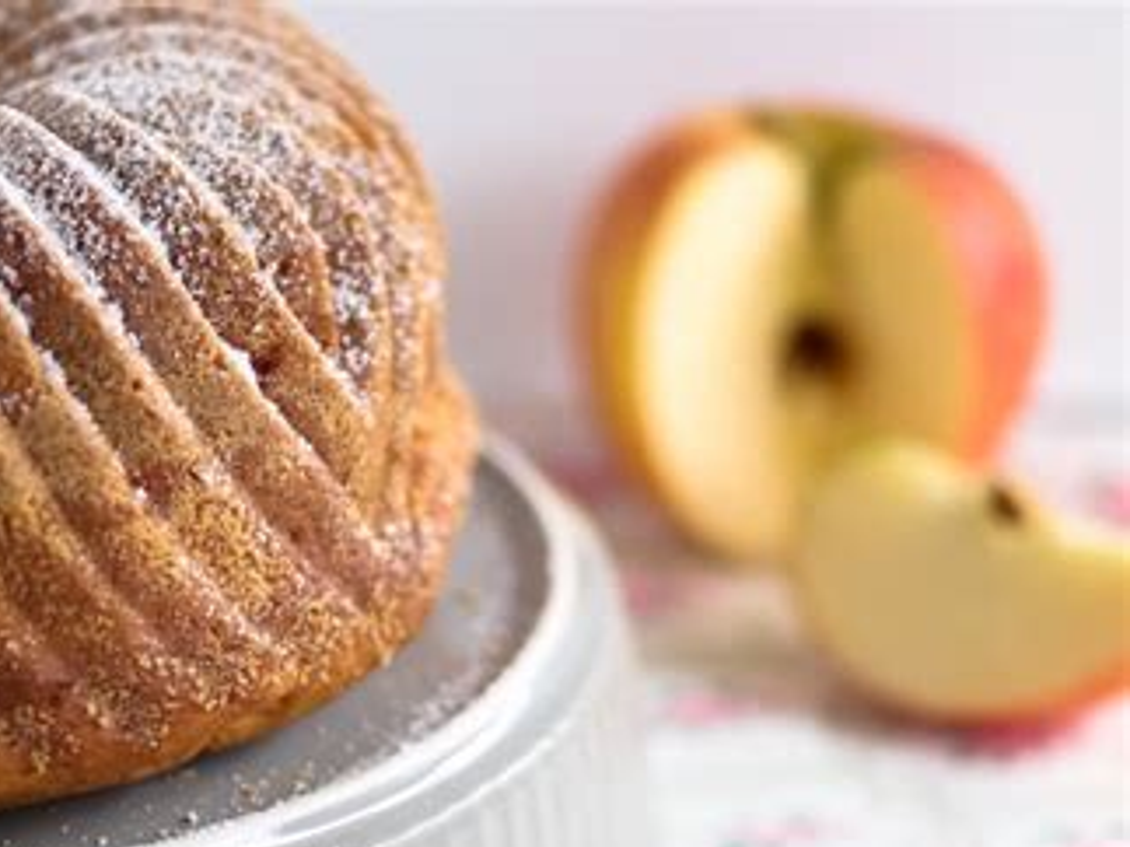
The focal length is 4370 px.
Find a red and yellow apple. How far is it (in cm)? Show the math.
Pixel: (802, 309)
Edge pixels: (596, 383), (1030, 225)
Size in pixels = sqrt((1030 - 596)^2 + (383 - 225)^2) = 462 px
Physical size: about 7.6 cm
Distance = focal length * physical size / size in pixels = 4370 * 7.6 / 462 = 71.9 cm
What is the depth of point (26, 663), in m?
0.517
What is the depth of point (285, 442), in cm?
52.8
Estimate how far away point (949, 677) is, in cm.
65.7
